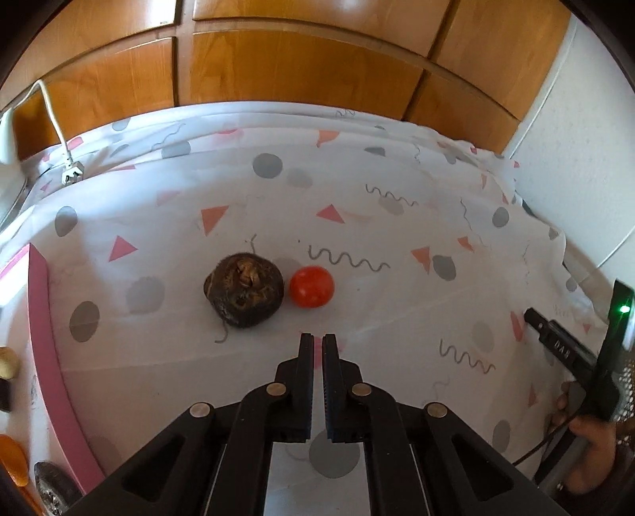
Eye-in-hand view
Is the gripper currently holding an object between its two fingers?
No, the gripper is not holding anything between its fingers.
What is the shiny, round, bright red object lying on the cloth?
It appears to be a small tomato.
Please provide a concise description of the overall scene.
A white cloth printed with coloured triangles, grey dots and squiggly lines covers a surface in front of a wooden panel. Two small round items rest near its centre, and a dark two-fingered gripper reaches in from the bottom edge. A hand holding a black device with a green light is visible at the right, while assorted items lie along the left side.
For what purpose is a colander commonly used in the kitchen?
A colander is commonly used to drain water from foods such as pasta or washed vegetables.
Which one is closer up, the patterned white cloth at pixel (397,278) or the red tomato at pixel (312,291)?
red tomato
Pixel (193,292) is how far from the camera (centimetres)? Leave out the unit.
14.7
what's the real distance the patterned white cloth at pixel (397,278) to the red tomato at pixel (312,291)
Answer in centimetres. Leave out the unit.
8.3
